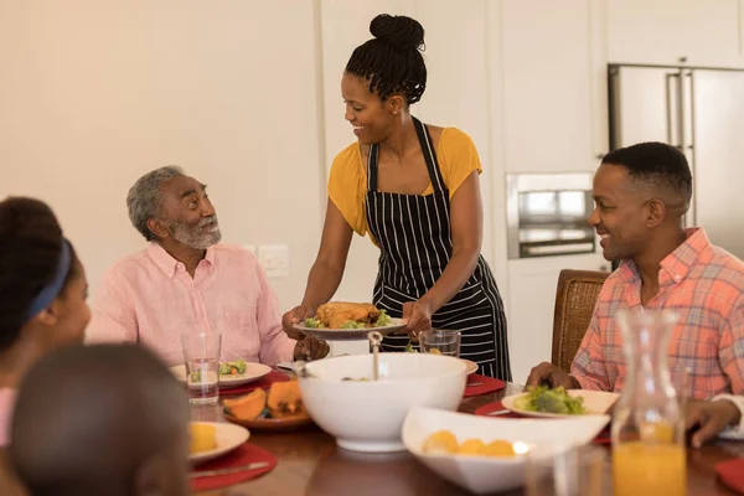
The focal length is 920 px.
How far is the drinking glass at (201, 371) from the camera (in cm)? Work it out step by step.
Endpoints: (200, 328), (200, 404)
Physical size ≈ 15.2 cm
Size in pixels = 404 - 328 = 76 px
Distance = focal length * physical size / size in pixels = 920 * 15.2 / 76 = 184.0 cm
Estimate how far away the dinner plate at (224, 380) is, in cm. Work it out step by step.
Endpoints: (171, 372), (272, 369)
Physical size ≈ 22.6 cm
Size in pixels = sqrt((272 - 171)^2 + (372 - 369)^2) = 101 px
Distance = focal length * physical size / size in pixels = 920 * 22.6 / 101 = 205.9 cm
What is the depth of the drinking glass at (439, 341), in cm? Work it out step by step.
Endpoints: (418, 340), (460, 343)
Physical size ≈ 8.7 cm
Size in pixels = sqrt((460 - 418)^2 + (343 - 340)^2) = 42 px
Distance = focal length * physical size / size in pixels = 920 * 8.7 / 42 = 190.6 cm
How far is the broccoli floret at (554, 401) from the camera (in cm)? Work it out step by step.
Endpoints: (534, 404), (570, 409)
Physical size ≈ 6.0 cm
Size in pixels = sqrt((570 - 534)^2 + (409 - 404)^2) = 36 px
Distance = focal length * physical size / size in pixels = 920 * 6.0 / 36 = 153.3 cm
